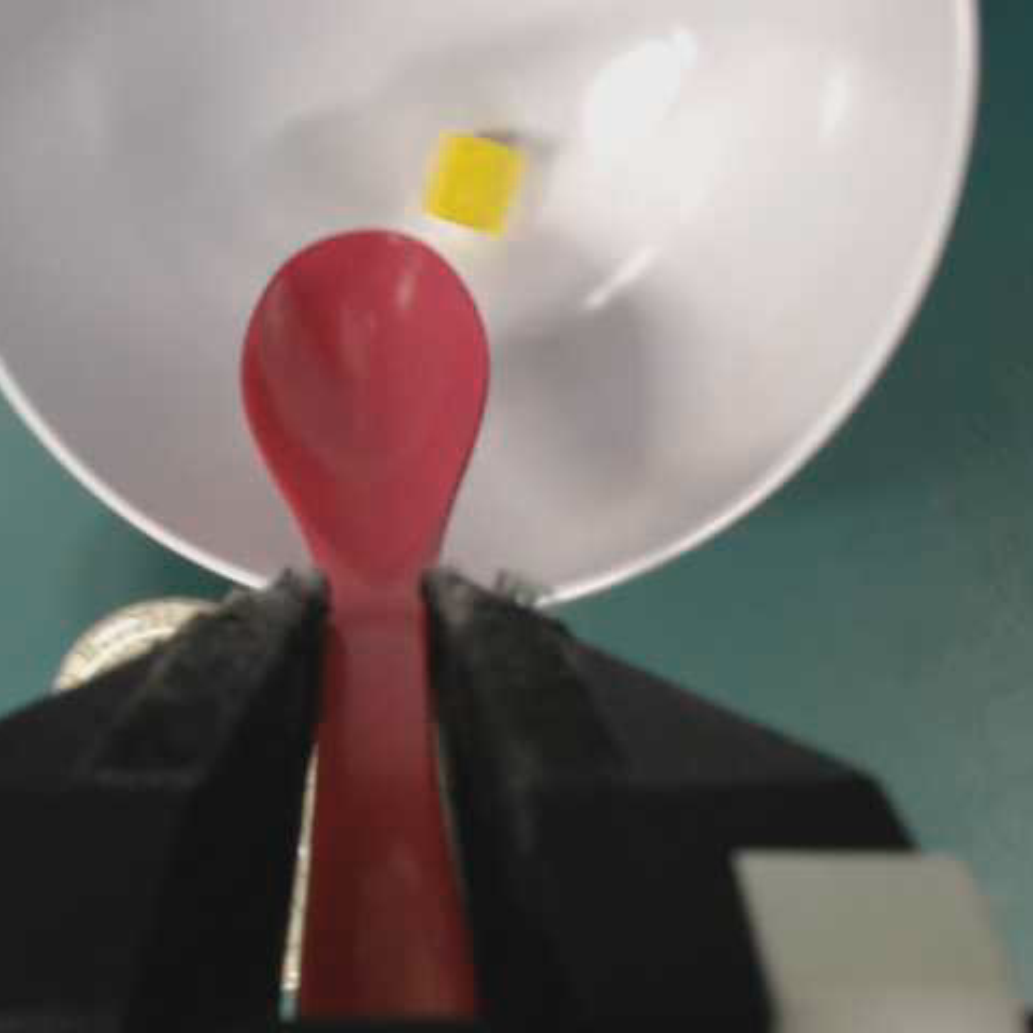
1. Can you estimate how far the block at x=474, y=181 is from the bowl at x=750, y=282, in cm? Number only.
5
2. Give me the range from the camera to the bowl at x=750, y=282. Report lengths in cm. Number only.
22
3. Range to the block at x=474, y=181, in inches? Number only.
9
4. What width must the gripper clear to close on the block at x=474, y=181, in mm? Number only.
16
